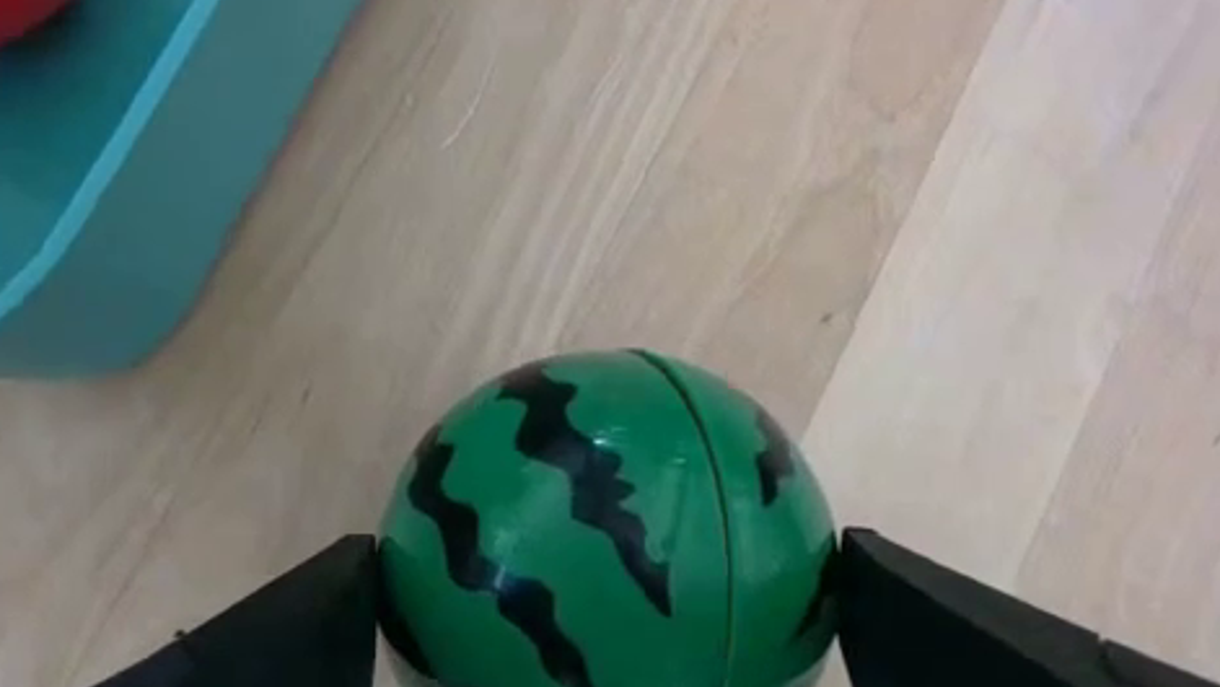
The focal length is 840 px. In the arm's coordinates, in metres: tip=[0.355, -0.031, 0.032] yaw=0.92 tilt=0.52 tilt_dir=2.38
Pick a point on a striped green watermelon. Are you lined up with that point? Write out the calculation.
Striped green watermelon: pixel (604, 576)
Where the gripper would land: (606, 566)
Gap right in the picture ≈ -0.004 m
Gap up in the picture ≈ 0.000 m
Picture right, in the arm's axes = (cos(yaw), sin(yaw)) = (cos(0.92), sin(0.92)) = (0.606, 0.796)
Picture up, in the arm's axes = (-sin(yaw), cos(yaw)) = (-0.796, 0.606)
Move = gap right × picture right + gap up × picture up = -0.004 × (0.606, 0.796) + 0.000 × (-0.796, 0.606) = (-0.002, -0.003) m
Target = tip + move = (0.355, -0.031) + (-0.002, -0.003) = (0.353, -0.034) m
Length of the move = √((-0.002)² + (-0.003)²) = 0.004 m
Lined up (within 0.02 m)? 0.004 < 0.02, so yes
